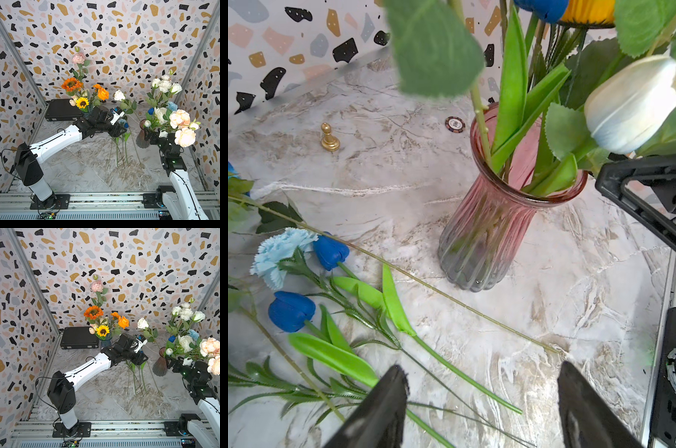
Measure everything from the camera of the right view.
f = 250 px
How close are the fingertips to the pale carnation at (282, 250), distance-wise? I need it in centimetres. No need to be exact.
28 cm
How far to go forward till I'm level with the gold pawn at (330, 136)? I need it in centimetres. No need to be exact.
35 cm
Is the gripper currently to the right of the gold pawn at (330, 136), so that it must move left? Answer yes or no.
yes
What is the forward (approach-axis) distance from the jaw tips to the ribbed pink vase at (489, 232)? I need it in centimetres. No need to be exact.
17 cm
